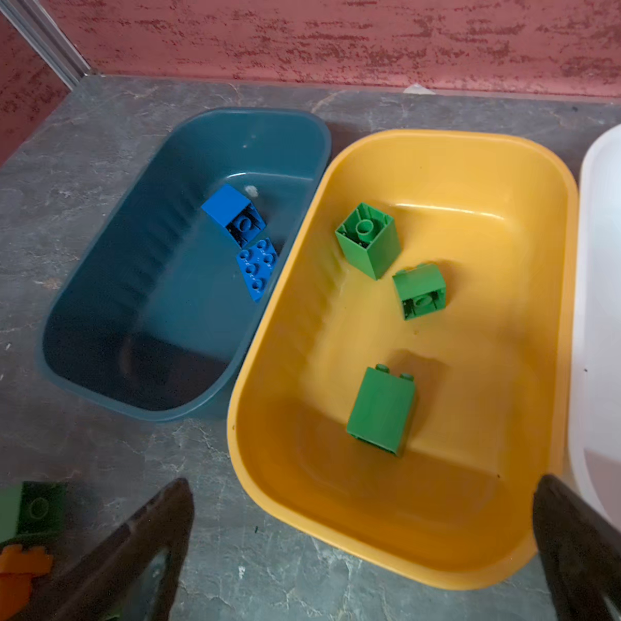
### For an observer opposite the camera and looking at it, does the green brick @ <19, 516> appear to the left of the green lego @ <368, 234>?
no

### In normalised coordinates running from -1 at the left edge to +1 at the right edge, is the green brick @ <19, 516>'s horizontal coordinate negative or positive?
negative

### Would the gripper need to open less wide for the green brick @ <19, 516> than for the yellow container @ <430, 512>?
yes

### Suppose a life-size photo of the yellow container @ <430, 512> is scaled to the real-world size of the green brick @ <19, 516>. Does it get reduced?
yes

